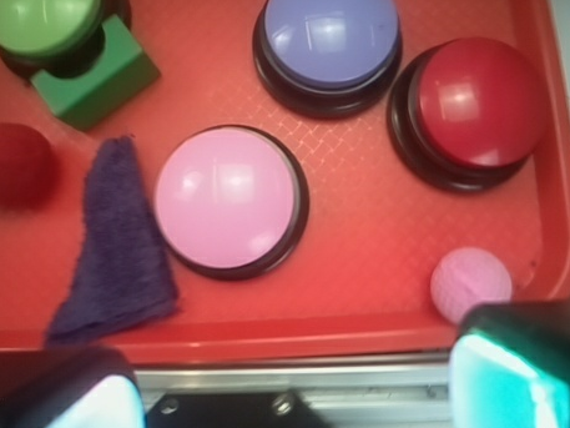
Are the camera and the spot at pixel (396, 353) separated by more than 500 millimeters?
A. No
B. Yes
A. No
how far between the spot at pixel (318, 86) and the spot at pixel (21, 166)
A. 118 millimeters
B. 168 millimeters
B. 168 millimeters
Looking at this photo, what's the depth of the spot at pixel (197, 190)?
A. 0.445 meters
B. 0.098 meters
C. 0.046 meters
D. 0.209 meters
D. 0.209 meters
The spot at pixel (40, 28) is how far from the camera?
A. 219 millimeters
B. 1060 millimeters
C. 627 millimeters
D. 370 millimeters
A. 219 millimeters
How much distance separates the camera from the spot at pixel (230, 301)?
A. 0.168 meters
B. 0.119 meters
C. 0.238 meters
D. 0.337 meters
C. 0.238 meters
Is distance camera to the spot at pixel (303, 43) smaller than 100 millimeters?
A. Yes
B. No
B. No
